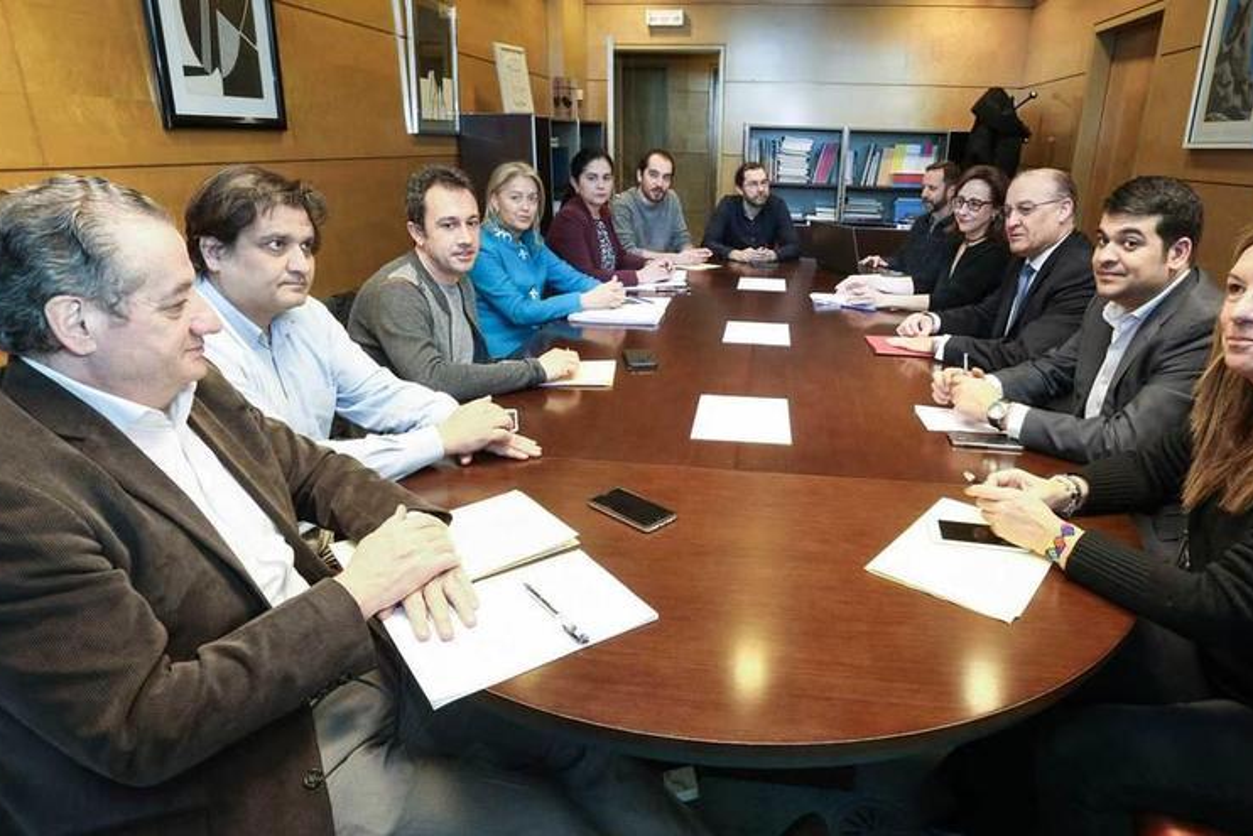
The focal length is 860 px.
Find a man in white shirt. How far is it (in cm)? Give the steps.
Location: (308, 335)
Edge pixels: (189, 203), (433, 460)
Size in pixels = √((433 - 189)² + (460 - 203)²) = 354 px
Real size ≈ 69.0 cm
Depth = focal length × real size / size in pixels = 860 × 69.0 / 354 = 167.6 cm
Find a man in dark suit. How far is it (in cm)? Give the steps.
Location: (1117, 347)
Edge pixels: (1063, 455), (1191, 191)
Size in pixels = √((1191 - 1063)² + (455 - 191)²) = 293 px
Real size ≈ 63.1 cm
Depth = focal length × real size / size in pixels = 860 × 63.1 / 293 = 185.2 cm
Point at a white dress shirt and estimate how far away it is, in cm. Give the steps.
Location: (198, 480)
Edge pixels: (26, 358), (306, 588)
Size in pixels = √((306 - 26)² + (588 - 358)²) = 362 px
Real size ≈ 50.8 cm
Depth = focal length × real size / size in pixels = 860 × 50.8 / 362 = 120.7 cm
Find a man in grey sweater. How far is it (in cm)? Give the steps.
Location: (441, 301)
Edge pixels: (407, 179), (470, 399)
Size in pixels = √((470 - 407)² + (399 - 179)²) = 229 px
Real size ≈ 57.7 cm
Depth = focal length × real size / size in pixels = 860 × 57.7 / 229 = 216.7 cm
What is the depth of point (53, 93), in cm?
205.2
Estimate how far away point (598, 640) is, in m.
1.14
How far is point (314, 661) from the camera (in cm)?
106.7
